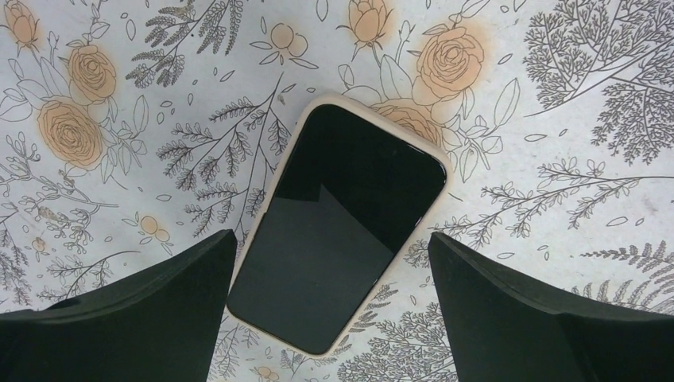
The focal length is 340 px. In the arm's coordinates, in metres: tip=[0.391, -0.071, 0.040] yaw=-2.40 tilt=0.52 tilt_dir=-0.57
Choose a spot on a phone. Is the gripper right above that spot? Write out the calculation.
Phone: at (361, 181)
Going straight down, the gripper lands at: (340, 216)
Error right in the picture ~ 0.009 m
Error up in the picture ~ 0.019 m
Picture right, in the arm's axes = (cos(yaw), sin(yaw)) = (cos(-2.40), sin(-2.40)) = (-0.737, -0.675)
Picture up, in the arm's axes = (-sin(yaw), cos(yaw)) = (0.675, -0.737)
Move = error right * picture right + error up * picture up = 0.009 * (-0.737, -0.675) + 0.019 * (0.675, -0.737) = (0.006, -0.020) m
Target = tip + move = (0.391, -0.071) + (0.006, -0.020) = (0.397, -0.091) m
Distance to move = sqrt(0.006**2 + (-0.020)**2) = 0.021 m
Lined up (within 0.02 m)? 0.021 >= 0.02, so no
